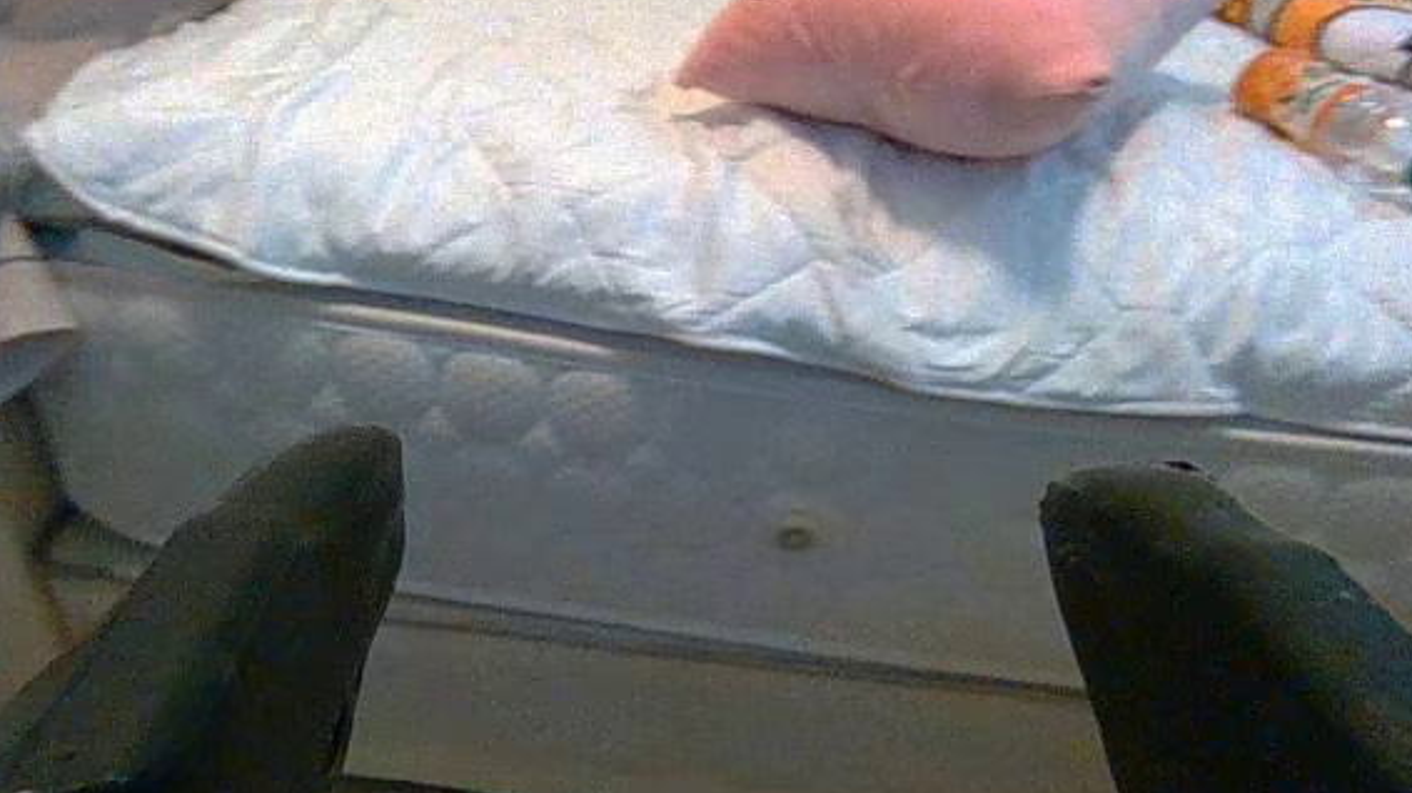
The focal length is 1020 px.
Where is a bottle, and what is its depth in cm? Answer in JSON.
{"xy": [1360, 123], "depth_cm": 66.0}
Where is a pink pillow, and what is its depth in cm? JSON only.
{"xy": [966, 23], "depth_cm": 54.9}
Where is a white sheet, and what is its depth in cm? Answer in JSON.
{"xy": [440, 110], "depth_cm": 66.2}
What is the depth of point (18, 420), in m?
0.686
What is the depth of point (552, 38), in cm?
79.5
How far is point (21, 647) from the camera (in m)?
0.788
